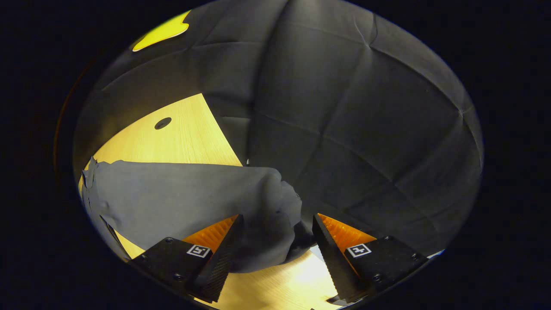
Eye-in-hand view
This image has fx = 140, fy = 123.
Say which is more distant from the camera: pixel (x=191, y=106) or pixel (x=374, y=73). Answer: pixel (x=191, y=106)
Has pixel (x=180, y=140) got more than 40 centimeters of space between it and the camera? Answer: no
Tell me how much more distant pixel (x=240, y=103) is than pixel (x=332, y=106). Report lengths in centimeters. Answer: approximately 14.1 centimeters
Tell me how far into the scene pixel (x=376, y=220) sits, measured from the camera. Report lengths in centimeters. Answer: approximately 36.2 centimeters
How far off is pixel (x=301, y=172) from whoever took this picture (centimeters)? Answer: approximately 50.3 centimeters
